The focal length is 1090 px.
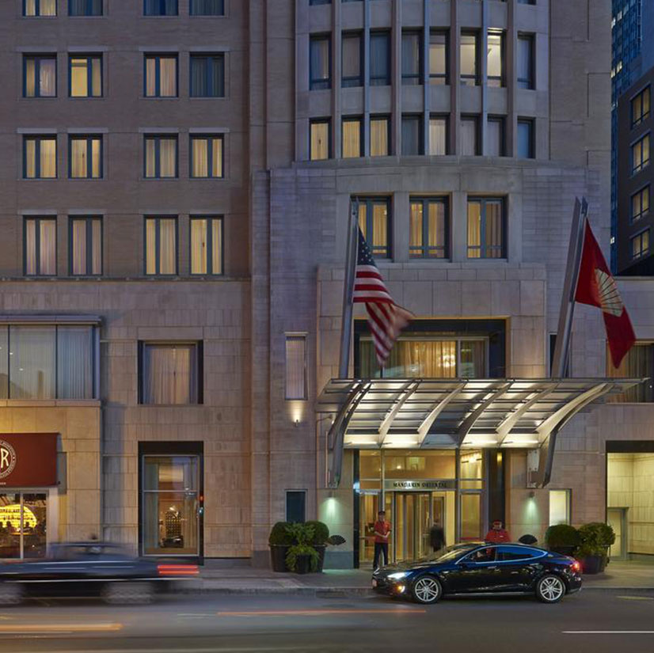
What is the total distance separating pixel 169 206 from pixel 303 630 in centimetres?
2070

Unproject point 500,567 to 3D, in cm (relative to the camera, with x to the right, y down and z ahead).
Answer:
(412, 573, 2597)

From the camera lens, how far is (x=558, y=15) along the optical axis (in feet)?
123

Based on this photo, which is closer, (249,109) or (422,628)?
(422,628)

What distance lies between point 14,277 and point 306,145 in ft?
35.6

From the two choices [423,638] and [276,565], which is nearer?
[423,638]

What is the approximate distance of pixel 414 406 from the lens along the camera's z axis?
33375mm

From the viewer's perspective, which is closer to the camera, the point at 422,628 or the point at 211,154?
the point at 422,628

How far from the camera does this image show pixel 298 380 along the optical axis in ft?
118

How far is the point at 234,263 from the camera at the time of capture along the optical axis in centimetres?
3797

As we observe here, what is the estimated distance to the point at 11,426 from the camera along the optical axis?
36.1m

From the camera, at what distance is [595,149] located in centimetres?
3762

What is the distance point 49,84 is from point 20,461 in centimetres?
1318

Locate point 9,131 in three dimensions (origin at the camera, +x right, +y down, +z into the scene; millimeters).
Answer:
(-11053, -6772, 38062)

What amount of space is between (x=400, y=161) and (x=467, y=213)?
2808 millimetres

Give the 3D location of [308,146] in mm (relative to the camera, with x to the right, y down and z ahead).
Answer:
(-631, -6095, 37125)

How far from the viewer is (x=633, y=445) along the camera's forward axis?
1462 inches

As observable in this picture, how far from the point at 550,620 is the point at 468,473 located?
1362cm

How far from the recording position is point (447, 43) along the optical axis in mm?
37125

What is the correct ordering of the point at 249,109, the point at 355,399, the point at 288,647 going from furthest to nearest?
the point at 249,109, the point at 355,399, the point at 288,647

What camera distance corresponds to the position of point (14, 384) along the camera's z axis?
36.6 meters

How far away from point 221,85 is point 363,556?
55.6 feet

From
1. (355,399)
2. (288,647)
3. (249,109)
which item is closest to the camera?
(288,647)
